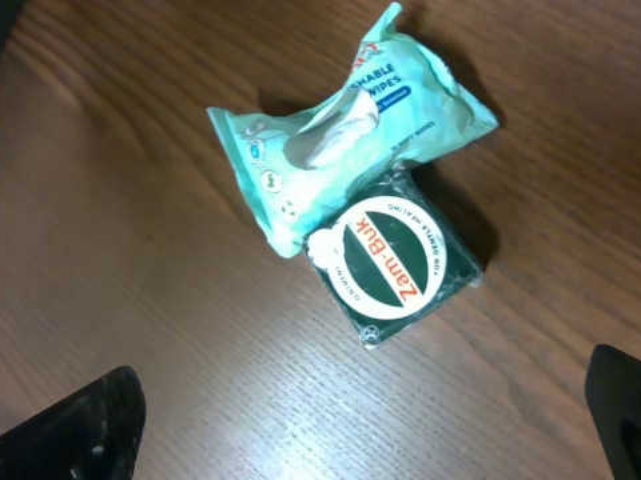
(1) how far forward along the gripper's axis is the teal packet at (401, 115) relative to the finger tips
1: 6.9 centimetres
2: 11.6 centimetres
Solution: 2
(2) Which way should you move, and how far in each direction, so you point directly at the teal packet at (401, 115)?
1: right: 1.9 centimetres / up: 4.2 centimetres
2: right: 1.9 centimetres / down: 4.2 centimetres
Solution: 1
